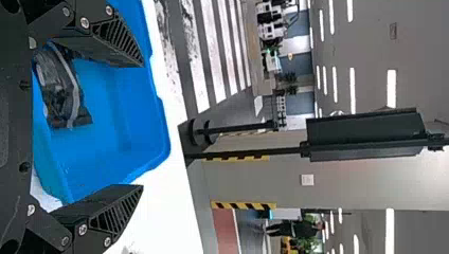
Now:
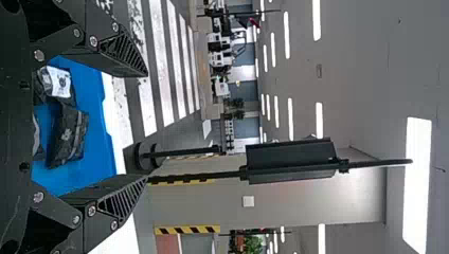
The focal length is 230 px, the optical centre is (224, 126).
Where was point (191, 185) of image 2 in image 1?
[245, 162]
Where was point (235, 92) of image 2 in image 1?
[287, 66]
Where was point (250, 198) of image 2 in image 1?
[309, 176]
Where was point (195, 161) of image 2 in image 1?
[249, 137]
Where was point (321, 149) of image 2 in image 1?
[404, 122]
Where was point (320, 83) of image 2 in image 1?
[394, 45]
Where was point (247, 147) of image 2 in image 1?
[308, 121]
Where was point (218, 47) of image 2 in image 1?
[268, 18]
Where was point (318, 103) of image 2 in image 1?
[390, 70]
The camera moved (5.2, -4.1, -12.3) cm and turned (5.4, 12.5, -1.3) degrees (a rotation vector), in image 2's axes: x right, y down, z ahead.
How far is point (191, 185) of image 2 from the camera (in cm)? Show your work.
Same point in image 1: (245, 162)
Lens distortion: small
Without the rotation = (245, 162) rotated by (-5.4, -12.5, 1.3) degrees = (193, 185)
Shift in x = 193 - 191 = 2 px, too small to triangulate
Estimated depth ≈ 263.9 cm
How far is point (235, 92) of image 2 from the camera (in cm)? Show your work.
Same point in image 1: (287, 66)
Lens distortion: small
Without the rotation = (287, 66) rotated by (-5.4, -12.5, 1.3) degrees = (236, 91)
Shift in x = 236 - 235 = 1 px, too small to triangulate
Estimated depth ≈ 1063.4 cm
